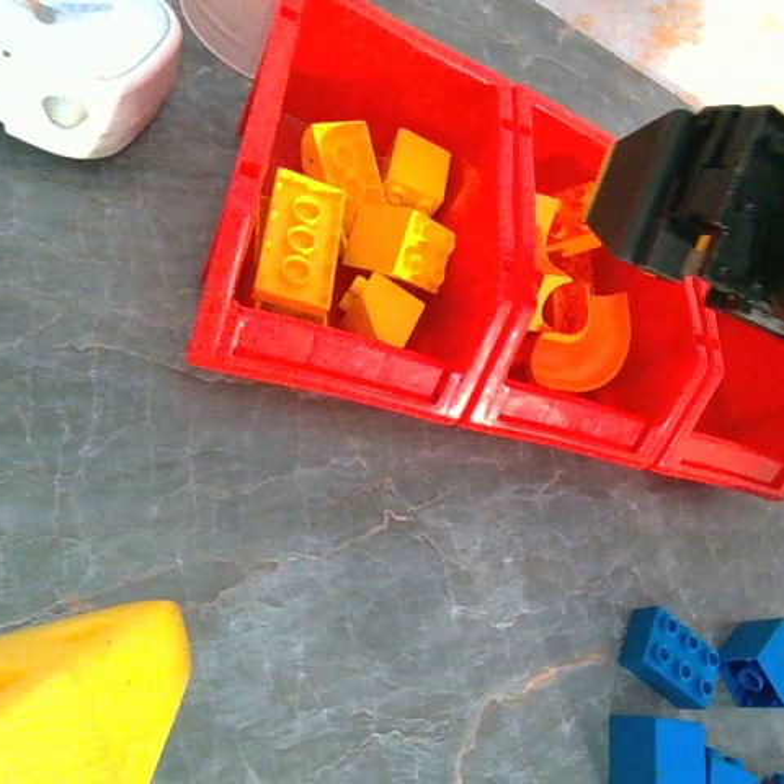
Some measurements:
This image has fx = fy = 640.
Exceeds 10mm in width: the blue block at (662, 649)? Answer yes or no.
Yes.
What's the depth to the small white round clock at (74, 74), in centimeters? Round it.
24
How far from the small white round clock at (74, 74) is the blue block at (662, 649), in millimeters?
364
